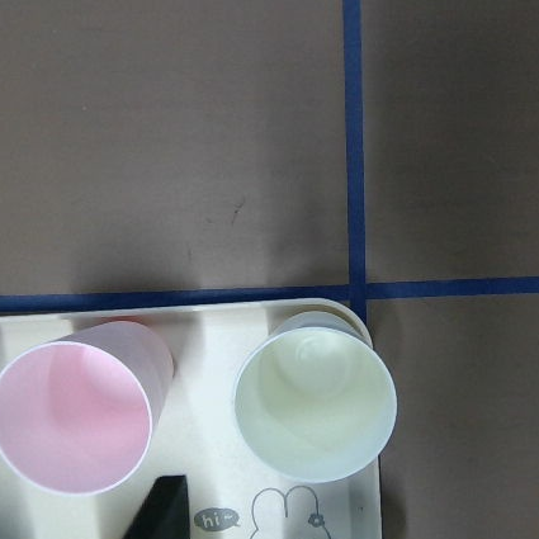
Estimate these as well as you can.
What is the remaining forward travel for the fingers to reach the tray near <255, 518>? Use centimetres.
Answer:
About 20.2 centimetres
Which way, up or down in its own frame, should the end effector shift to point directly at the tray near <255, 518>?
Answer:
Down
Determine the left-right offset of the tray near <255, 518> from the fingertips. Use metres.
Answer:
Left 0.060 metres
